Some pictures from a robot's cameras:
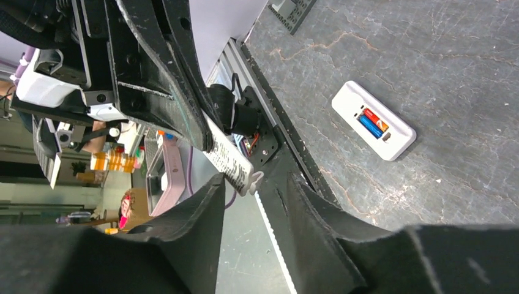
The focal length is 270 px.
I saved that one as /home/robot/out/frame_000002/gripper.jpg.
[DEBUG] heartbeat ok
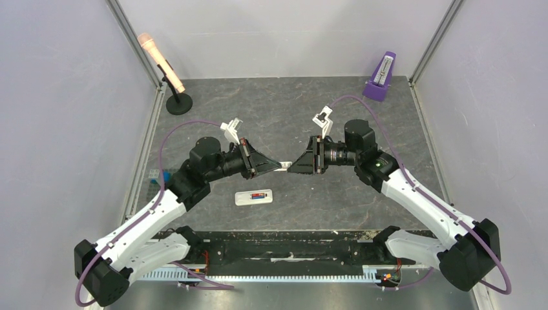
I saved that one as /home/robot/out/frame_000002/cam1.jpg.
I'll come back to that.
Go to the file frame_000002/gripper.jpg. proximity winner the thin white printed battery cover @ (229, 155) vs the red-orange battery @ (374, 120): The thin white printed battery cover
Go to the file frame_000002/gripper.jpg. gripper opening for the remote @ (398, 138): 4.9 cm
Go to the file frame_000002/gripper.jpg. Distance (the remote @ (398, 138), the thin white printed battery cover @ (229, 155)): 25.3 cm
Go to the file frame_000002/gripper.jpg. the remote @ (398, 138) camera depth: 31.5 cm
